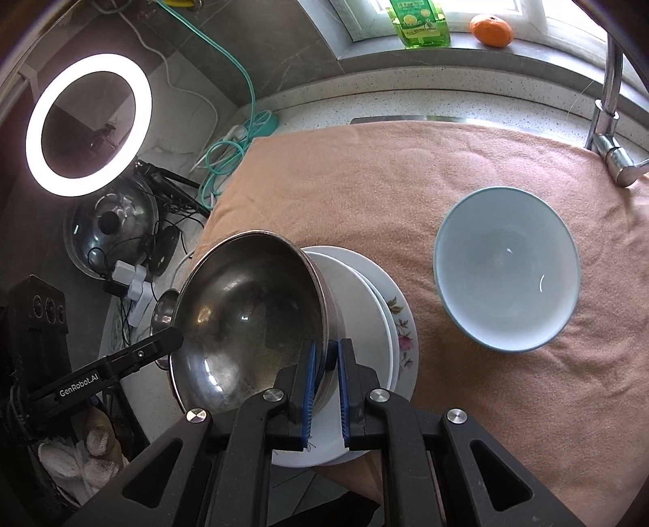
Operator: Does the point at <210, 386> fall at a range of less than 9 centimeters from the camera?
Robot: Nope.
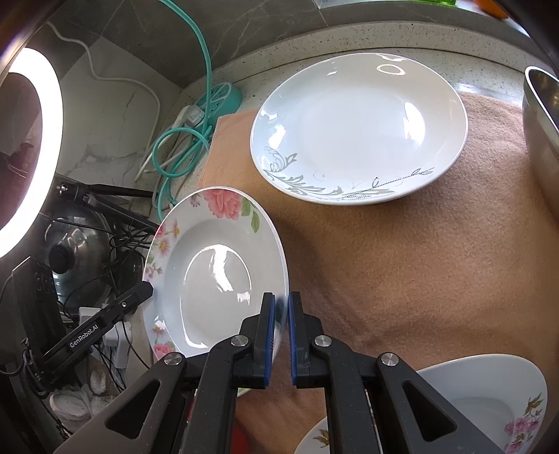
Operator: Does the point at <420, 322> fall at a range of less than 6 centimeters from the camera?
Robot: Nope.
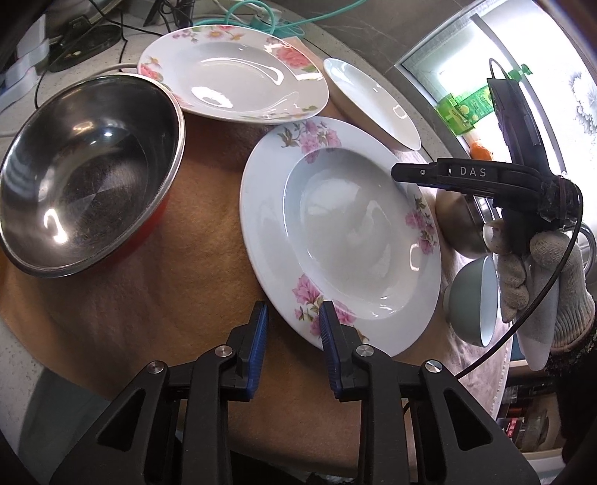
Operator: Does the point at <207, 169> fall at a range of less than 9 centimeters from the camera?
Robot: Nope.
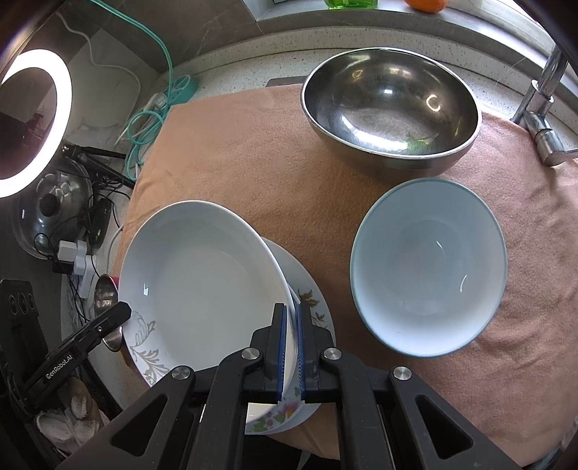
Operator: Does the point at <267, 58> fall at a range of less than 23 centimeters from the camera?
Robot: Nope.
